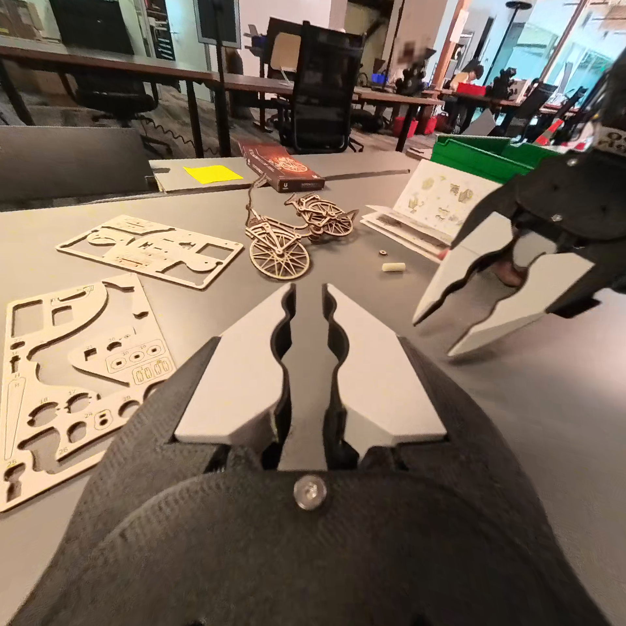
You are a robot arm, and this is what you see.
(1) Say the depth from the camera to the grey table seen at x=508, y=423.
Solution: Approximately 7.4 inches
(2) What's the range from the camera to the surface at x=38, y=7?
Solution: Approximately 141.8 inches
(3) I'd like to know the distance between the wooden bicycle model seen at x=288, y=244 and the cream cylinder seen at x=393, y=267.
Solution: Approximately 5.0 inches
